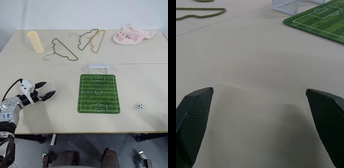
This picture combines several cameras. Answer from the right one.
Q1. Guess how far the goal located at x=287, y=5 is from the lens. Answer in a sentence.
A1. The goal located at x=287, y=5 has a depth from the camera of 11.1 in.

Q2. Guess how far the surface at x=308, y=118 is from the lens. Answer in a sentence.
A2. The surface at x=308, y=118 has a depth from the camera of 4.1 in.

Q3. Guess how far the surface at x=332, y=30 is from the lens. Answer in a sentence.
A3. The surface at x=332, y=30 has a depth from the camera of 8.5 in.

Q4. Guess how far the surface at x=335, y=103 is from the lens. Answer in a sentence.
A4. The surface at x=335, y=103 has a depth from the camera of 2.8 in.

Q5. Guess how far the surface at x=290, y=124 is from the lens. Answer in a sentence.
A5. The surface at x=290, y=124 has a depth from the camera of 4.0 in.

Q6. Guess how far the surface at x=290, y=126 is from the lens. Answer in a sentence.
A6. The surface at x=290, y=126 has a depth from the camera of 4.0 in.

